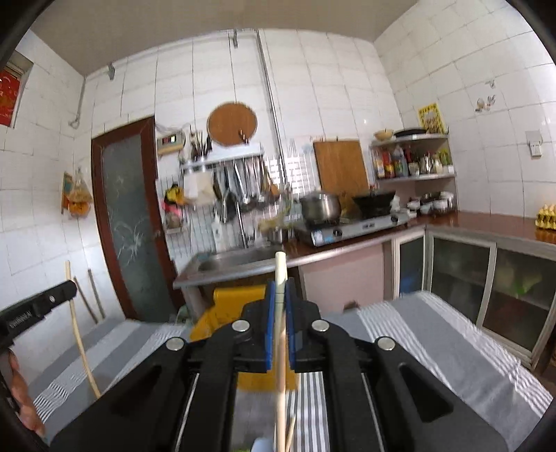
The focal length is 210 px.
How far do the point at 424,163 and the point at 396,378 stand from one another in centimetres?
180.8

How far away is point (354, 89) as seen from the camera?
1602 millimetres

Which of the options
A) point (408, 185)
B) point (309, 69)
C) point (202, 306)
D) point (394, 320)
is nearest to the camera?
point (394, 320)

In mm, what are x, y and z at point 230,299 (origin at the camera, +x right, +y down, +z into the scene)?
(-79, 118, 336)

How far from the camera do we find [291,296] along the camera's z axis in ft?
0.339

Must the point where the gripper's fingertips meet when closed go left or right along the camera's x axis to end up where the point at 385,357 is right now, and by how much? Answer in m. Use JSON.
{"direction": "right", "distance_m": 0.035}

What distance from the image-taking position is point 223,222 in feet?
4.652

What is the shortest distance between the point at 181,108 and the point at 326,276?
1.558m

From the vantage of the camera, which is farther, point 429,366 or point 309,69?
point 309,69

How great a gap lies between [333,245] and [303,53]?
1.738 meters

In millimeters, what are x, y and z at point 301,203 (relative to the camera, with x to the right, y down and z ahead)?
(139, -150, 1288)

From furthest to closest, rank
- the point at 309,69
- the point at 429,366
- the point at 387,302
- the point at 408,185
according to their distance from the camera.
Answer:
the point at 408,185 → the point at 309,69 → the point at 387,302 → the point at 429,366

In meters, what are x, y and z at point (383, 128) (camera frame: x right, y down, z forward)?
(0.991, -0.939, 1.692)

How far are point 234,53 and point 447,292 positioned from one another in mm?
2471

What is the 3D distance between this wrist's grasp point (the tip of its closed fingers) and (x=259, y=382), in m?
0.259

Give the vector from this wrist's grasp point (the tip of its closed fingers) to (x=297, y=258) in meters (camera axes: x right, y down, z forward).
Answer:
(0.087, 0.109, 0.889)

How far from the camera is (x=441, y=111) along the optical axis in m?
1.209

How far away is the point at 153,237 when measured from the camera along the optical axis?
141.2cm

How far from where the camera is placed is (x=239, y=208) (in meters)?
1.375

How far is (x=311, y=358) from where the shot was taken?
65 millimetres

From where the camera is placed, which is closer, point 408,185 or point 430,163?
point 430,163

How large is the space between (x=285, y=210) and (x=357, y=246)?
2.090 feet

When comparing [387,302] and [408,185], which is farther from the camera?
[408,185]

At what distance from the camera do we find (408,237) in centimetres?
115.8

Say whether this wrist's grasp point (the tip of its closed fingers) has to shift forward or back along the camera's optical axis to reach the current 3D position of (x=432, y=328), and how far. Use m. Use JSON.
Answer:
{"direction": "forward", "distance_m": 0.184}

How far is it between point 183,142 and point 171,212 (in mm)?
511

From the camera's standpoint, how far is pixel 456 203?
4.348 ft
